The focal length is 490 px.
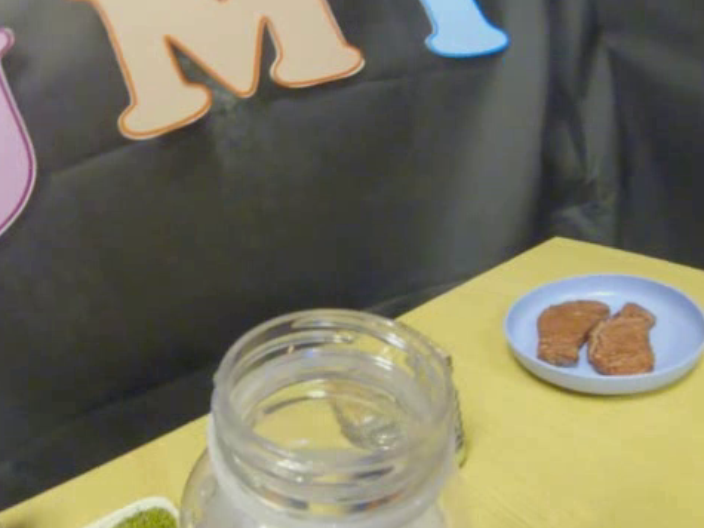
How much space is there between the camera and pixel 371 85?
26.37 inches

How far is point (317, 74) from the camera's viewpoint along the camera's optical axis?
63.0 cm

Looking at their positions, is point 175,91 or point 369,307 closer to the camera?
point 175,91

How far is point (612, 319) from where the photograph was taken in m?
0.451

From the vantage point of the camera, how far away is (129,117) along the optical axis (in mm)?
523

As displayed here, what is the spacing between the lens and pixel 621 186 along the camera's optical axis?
2.945 ft

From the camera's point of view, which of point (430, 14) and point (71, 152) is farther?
point (430, 14)

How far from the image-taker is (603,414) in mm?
341

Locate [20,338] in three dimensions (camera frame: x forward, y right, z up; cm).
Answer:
(49.0, -40.4, -8.1)

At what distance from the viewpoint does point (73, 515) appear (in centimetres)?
34.1

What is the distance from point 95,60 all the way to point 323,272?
0.453 meters

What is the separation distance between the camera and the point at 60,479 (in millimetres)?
521

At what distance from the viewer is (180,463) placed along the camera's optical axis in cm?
39.6

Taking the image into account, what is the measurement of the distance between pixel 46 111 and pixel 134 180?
6.11 inches

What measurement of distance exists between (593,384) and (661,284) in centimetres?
20.6

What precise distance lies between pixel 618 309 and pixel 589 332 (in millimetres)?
71

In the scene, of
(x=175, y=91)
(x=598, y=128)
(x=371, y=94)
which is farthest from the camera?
(x=598, y=128)

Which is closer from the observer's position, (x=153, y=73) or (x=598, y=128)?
(x=153, y=73)

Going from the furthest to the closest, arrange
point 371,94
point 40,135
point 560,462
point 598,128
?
point 598,128, point 371,94, point 40,135, point 560,462

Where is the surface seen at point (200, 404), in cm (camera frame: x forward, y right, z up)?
(61.7, -20.8, -21.4)

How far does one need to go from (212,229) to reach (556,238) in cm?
56.5

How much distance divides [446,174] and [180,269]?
1.411ft

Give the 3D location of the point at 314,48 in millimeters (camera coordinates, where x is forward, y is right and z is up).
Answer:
(620, -45, 352)
